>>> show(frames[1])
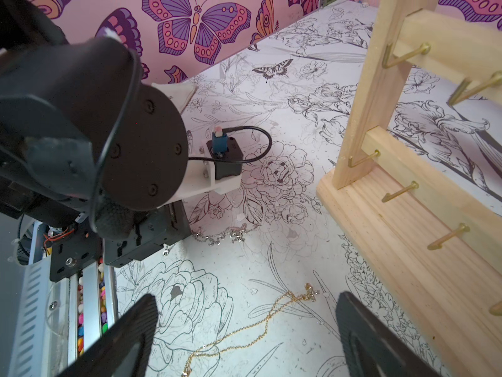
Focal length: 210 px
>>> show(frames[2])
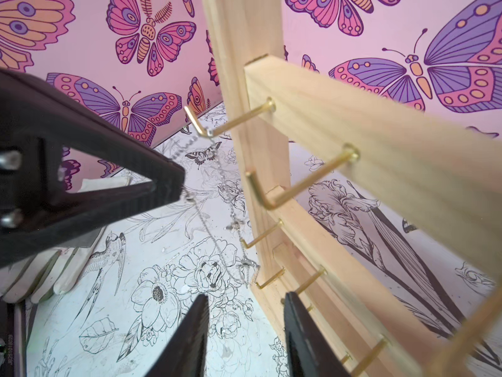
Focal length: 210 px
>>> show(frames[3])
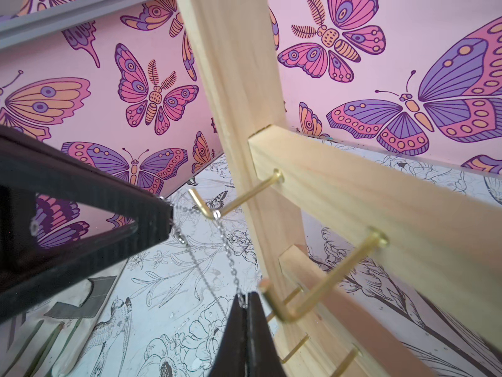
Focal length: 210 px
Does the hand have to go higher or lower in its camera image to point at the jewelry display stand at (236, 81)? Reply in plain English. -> Shift up, then it points at the jewelry display stand at (236, 81).
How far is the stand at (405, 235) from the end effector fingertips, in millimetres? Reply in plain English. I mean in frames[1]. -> 209 mm away.
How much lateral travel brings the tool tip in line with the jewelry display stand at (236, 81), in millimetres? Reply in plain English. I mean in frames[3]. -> 5 mm left or so.
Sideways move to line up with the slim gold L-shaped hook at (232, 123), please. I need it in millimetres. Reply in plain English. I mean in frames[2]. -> About 8 mm left, I think.
